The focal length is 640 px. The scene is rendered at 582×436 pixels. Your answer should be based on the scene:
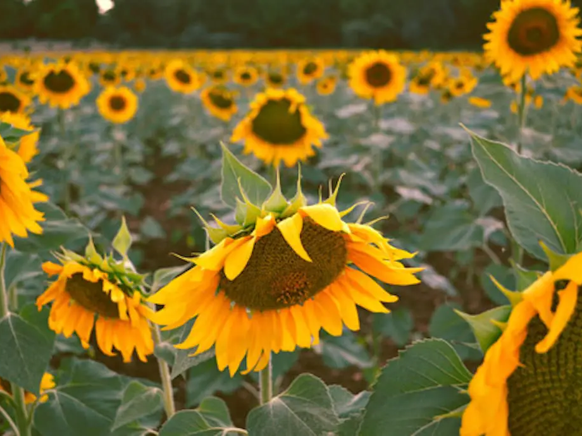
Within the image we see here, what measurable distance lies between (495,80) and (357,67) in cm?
137

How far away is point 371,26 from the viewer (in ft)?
106

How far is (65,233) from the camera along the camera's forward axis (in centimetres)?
158

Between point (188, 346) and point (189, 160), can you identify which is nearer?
point (188, 346)

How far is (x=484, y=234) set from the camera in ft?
8.88

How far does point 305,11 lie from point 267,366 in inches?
1584

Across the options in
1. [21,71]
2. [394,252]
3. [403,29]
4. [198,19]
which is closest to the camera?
[394,252]

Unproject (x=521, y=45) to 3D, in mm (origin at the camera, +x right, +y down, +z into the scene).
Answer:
(1013, -757, 2801)

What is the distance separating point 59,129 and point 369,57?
118 inches

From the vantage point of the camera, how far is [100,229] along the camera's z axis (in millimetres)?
4511

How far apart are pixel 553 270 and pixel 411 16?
35431 mm

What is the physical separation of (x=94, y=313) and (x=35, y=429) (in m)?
0.58

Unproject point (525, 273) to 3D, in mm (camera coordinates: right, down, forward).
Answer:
(238, 56, 648)

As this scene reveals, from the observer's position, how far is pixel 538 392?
63 centimetres

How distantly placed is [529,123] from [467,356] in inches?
177

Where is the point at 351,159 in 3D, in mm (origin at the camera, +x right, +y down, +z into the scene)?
(368, -356, 3873)

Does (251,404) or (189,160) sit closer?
(251,404)

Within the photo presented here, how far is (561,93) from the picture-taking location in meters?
3.00

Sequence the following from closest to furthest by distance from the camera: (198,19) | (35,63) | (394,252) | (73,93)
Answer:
1. (394,252)
2. (73,93)
3. (35,63)
4. (198,19)

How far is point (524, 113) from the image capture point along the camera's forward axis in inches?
111

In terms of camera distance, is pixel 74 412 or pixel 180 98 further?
pixel 180 98

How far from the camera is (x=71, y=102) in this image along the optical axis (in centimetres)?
476

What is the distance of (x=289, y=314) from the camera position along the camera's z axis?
1.10m
